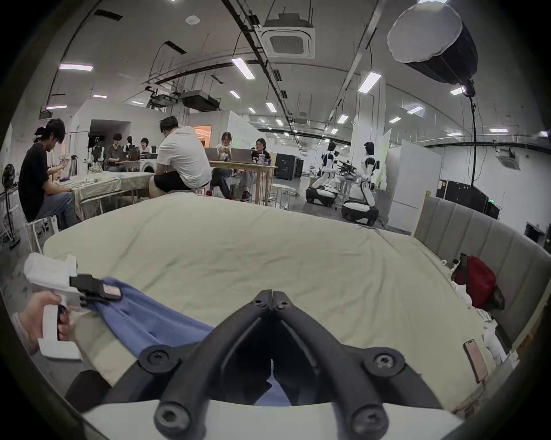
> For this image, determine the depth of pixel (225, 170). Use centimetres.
268.7 cm
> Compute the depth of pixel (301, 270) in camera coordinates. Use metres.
0.494 m
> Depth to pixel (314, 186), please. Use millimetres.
3763 mm
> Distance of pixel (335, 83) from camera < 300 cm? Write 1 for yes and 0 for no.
0
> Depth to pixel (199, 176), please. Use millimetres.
1536 mm
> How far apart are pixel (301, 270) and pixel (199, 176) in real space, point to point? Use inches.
58.5 in
